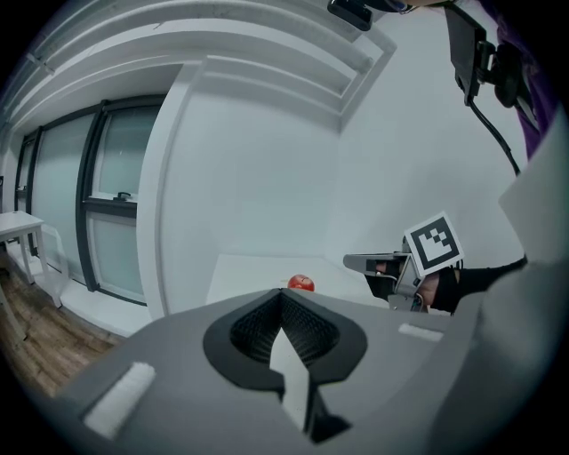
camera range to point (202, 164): 55.4 cm
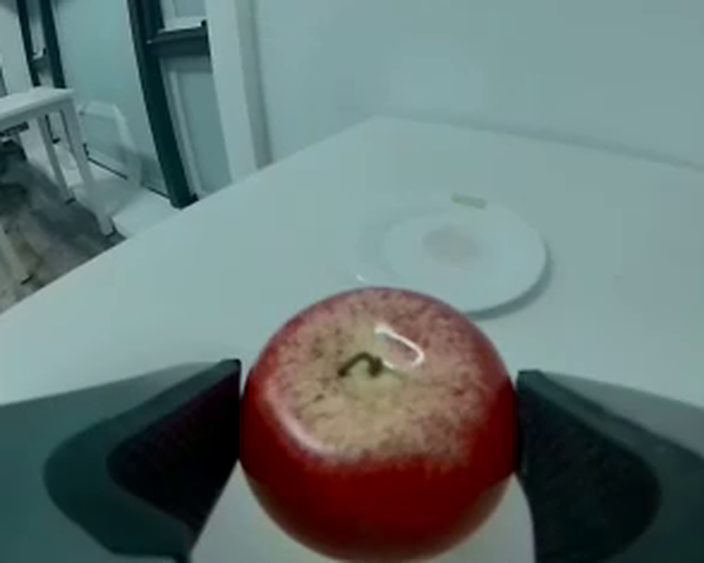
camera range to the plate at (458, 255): 27.6 cm
